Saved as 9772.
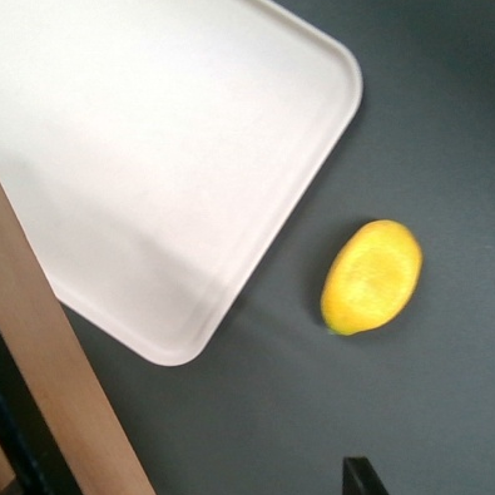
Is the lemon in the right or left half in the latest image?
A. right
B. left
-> A. right
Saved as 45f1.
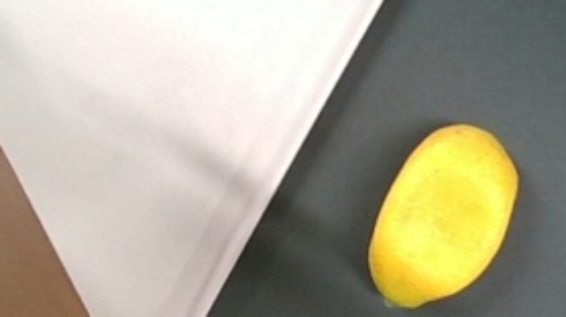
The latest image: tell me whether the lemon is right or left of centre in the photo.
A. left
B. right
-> B. right
